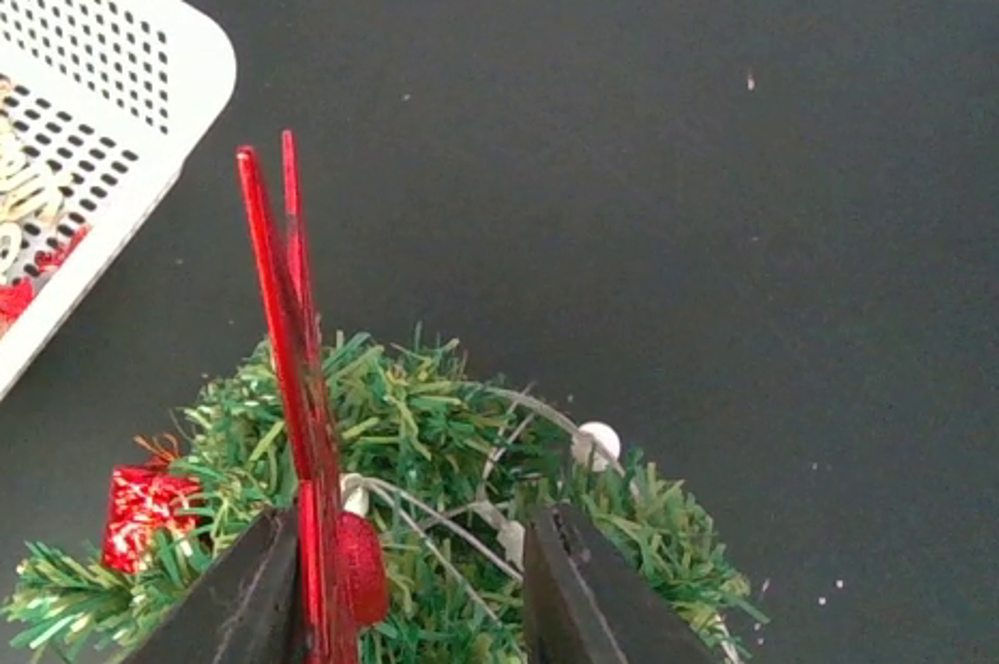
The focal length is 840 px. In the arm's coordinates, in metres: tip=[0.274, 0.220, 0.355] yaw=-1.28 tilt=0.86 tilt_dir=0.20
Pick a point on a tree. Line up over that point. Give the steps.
Tree: at (427, 448)
Where the gripper would land: (342, 598)
Error right in the image ≈ 0.014 m
Error up in the image ≈ 0.031 m
Image right, in the arm's axes = (cos(yaw), sin(yaw)) = (cos(-1.28), sin(-1.28)) = (0.287, -0.958)
Image up, in the arm's axes = (-sin(yaw), cos(yaw)) = (0.958, 0.287)
Move = error right × image right + error up × image up = 0.014 × (0.287, -0.958) + 0.031 × (0.958, 0.287) = (0.034, -0.005) m
Target = tip + move = (0.274, 0.220) + (0.034, -0.005) = (0.308, 0.215) m
Distance to move = √(0.034² + (-0.005)²) = 0.034 m
Lined up before the move (within 0.02 m)? 0.034 ≥ 0.02, so no
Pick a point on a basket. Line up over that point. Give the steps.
Basket: at (181, 63)
Where the gripper would land: (342, 598)
Error right in the image ≈ -0.092 m
Error up in the image ≈ 0.249 m
Image right, in the arm's axes = (cos(yaw), sin(yaw)) = (cos(-1.28), sin(-1.28)) = (0.287, -0.958)
Image up, in the arm's axes = (-sin(yaw), cos(yaw)) = (0.958, 0.287)
Move = error right × image right + error up × image up = -0.092 × (0.287, -0.958) + 0.249 × (0.958, 0.287) = (0.212, 0.160) m
Target = tip + move = (0.274, 0.220) + (0.212, 0.160) = (0.486, 0.380) m
Distance to move = √(0.212² + 0.160²) = 0.266 m
Lined up before the move (within 0.02 m)? 0.266 ≥ 0.02, so no
